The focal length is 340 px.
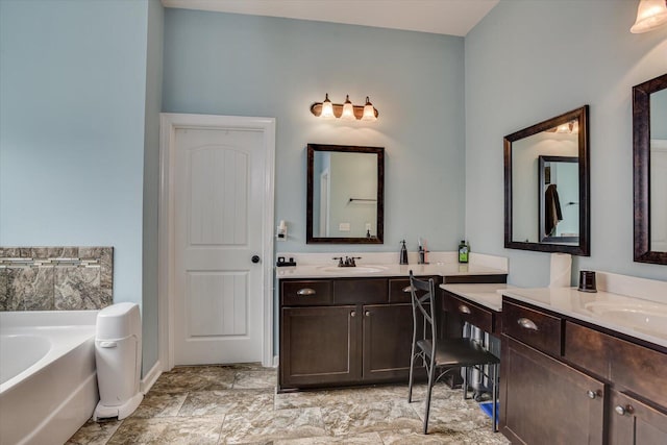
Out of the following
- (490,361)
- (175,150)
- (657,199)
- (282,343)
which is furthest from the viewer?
(175,150)

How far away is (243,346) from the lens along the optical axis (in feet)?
9.73

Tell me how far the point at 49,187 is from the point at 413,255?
2.81m

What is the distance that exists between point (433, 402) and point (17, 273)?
116 inches

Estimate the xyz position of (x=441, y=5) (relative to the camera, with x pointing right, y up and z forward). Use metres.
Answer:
(0.86, 1.74, 2.74)

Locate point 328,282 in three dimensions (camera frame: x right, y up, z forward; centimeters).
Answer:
(-3, -42, 240)

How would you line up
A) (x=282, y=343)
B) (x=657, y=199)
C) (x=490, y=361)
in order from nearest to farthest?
(x=657, y=199) → (x=490, y=361) → (x=282, y=343)

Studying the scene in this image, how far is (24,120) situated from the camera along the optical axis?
7.66 ft

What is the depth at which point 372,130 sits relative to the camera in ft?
9.97

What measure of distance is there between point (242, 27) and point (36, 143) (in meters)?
1.76

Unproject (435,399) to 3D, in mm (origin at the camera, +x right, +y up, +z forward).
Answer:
(693, -1209, 2334)

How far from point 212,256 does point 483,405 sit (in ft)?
7.60

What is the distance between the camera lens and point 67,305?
2357 millimetres

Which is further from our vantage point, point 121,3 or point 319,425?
point 121,3

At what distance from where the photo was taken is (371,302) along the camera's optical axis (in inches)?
96.1

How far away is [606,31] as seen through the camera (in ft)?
6.05

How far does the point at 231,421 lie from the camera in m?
2.08

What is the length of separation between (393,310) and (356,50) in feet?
7.35

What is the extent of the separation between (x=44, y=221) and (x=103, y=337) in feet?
3.12

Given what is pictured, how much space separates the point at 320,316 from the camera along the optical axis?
2387mm

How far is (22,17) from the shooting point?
7.70 feet

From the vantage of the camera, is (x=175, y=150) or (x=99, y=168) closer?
(x=99, y=168)

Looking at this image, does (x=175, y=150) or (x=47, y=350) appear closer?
(x=47, y=350)
